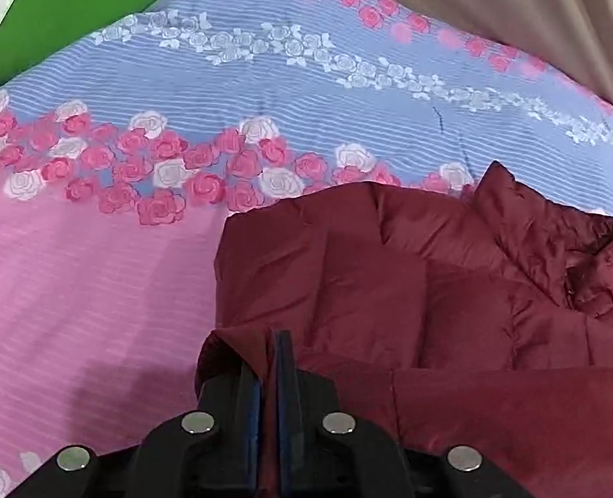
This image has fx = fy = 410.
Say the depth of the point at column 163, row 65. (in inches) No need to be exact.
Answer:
The distance from the camera to the point at column 163, row 65 is 15 in.
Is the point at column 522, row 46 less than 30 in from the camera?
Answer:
yes
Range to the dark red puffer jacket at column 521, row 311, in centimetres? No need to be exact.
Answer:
In this image, the depth of the dark red puffer jacket at column 521, row 311 is roughly 23 cm.
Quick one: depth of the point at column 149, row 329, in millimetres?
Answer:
The point at column 149, row 329 has a depth from the camera of 219 mm.
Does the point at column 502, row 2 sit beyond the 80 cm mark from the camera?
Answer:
no
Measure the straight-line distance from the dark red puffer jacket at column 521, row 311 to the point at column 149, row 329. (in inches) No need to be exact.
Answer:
As the crow flies, the dark red puffer jacket at column 521, row 311 to the point at column 149, row 329 is 9 in.
